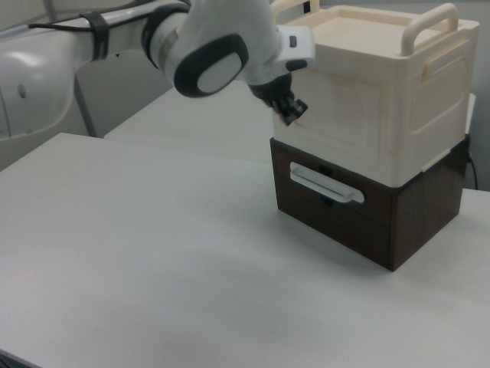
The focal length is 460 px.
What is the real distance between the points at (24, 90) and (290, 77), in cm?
42.4
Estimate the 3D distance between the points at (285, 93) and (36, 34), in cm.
39.2
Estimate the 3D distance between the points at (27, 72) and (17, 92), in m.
0.024
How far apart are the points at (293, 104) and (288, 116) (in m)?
0.047
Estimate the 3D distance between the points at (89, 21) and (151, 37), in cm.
8.5
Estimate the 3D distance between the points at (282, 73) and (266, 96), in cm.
6.5
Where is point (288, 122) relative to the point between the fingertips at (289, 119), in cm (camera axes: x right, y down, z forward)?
-0.3, 0.6, -1.3
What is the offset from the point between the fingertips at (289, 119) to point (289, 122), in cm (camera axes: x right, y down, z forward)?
-0.1, 0.6, -1.4
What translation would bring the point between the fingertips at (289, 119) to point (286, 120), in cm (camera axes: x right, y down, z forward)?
-0.6, 0.4, -2.0
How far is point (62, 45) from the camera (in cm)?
55.4
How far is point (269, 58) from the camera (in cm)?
68.8
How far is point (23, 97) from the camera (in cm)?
50.0
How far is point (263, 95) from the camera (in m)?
0.772
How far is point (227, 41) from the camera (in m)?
0.618
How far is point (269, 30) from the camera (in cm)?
65.4
